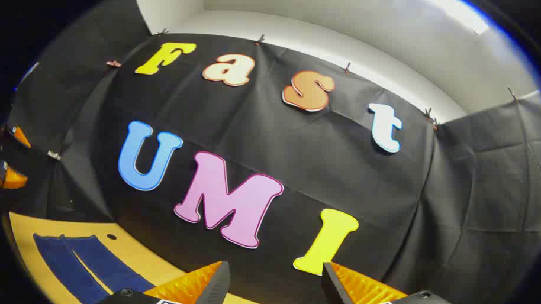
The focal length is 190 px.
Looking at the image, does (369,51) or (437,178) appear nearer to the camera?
(437,178)

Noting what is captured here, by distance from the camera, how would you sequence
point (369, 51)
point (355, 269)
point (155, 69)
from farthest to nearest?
point (369, 51) → point (155, 69) → point (355, 269)

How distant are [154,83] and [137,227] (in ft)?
2.525

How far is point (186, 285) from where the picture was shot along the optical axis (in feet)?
0.257

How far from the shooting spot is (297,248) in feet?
1.914

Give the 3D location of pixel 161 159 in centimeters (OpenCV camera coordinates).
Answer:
(-45.5, 2.0, 70.2)

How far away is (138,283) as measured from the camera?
0.355 m

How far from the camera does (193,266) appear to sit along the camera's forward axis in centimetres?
59.2

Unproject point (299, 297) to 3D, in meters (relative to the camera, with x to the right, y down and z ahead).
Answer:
(0.118, 0.662, 0.542)

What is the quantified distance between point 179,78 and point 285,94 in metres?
0.524

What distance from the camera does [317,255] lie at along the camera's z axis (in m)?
0.568

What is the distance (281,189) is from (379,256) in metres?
0.514

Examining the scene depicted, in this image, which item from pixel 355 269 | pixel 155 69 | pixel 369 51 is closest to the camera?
pixel 355 269

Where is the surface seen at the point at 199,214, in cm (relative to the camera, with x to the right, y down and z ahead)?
(-26.7, 25.6, 63.3)

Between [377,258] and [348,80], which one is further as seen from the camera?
[348,80]

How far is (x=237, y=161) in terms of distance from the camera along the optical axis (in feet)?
2.269

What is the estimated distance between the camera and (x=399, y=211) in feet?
1.956

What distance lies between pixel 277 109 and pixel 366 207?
0.562 meters

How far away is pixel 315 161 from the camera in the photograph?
0.676 metres

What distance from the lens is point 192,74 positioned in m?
0.824

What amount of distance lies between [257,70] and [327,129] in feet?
1.565

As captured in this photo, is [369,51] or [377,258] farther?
[369,51]

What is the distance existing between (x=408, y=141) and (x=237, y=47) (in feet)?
3.440
